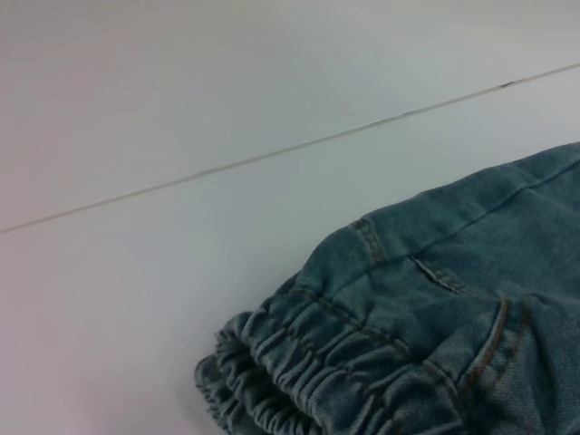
Input: Please report the distance between the lens and point column 149, row 387.
Output: Roughly 248 mm.
Input: Please report the distance between the lens and point column 428, row 124.
Output: Roughly 424 mm.
Input: Please report the distance between the lens and point column 87, row 329.
Output: Roughly 269 mm.
Input: Please report the distance between the lens and point column 239, row 166.
Output: Roughly 377 mm.
Input: Please report the distance between the lens and point column 360, row 200.
Output: Roughly 349 mm.
Input: Please report the distance between the lens and point column 149, row 406.
Output: Roughly 241 mm.
